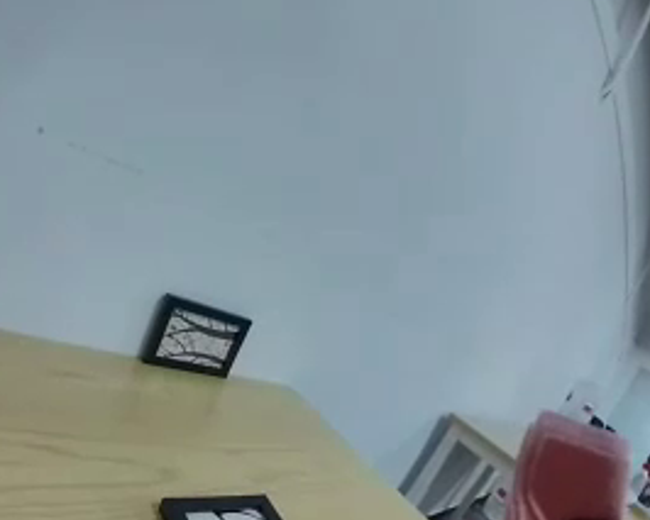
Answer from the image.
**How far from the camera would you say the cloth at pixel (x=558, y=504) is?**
115 mm.

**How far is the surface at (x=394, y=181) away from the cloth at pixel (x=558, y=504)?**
631 mm.

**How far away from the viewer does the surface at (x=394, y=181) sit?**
697 mm.

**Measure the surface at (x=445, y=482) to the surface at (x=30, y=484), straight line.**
1588 mm.

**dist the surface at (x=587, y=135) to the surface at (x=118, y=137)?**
1385 mm.

